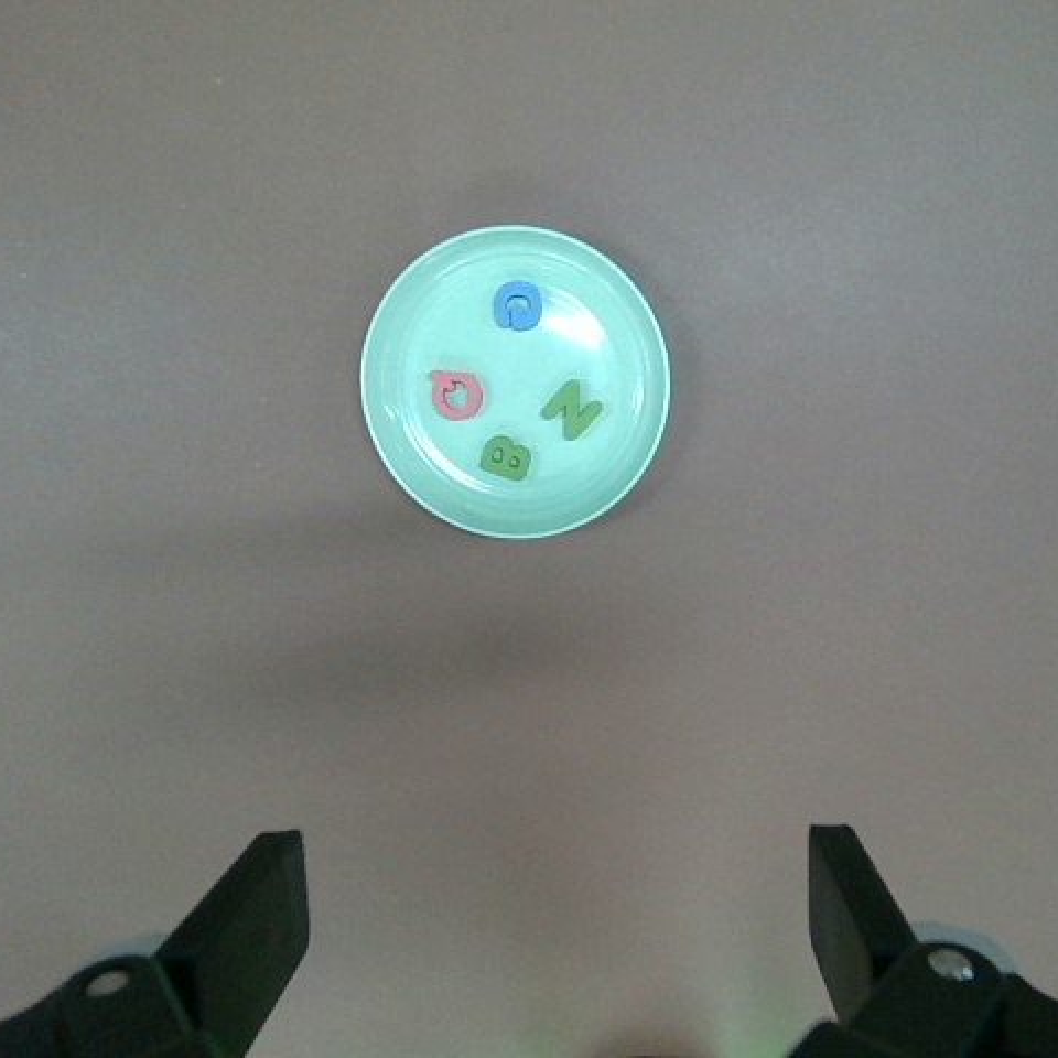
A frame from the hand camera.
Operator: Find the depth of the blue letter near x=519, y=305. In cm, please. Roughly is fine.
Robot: Approximately 55 cm
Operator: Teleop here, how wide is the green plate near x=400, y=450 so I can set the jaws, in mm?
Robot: Approximately 199 mm
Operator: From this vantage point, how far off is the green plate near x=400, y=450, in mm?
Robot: Approximately 561 mm
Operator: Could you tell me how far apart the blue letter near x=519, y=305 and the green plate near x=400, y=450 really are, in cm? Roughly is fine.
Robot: Approximately 12 cm
